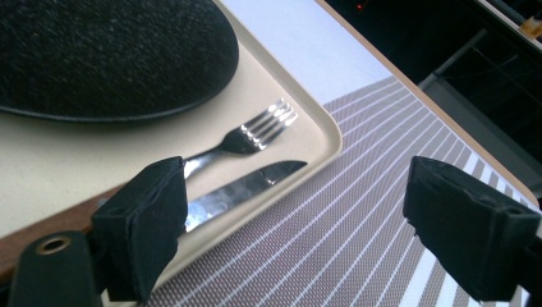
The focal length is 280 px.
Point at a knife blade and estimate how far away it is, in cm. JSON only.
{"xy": [234, 193], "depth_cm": 16.8}
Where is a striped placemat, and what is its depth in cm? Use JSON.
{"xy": [330, 251], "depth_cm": 18.2}
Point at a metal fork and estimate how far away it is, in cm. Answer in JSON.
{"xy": [249, 138], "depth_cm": 20.2}
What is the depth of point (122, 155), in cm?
15.6
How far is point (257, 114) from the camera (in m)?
0.224
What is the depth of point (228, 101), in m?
0.218
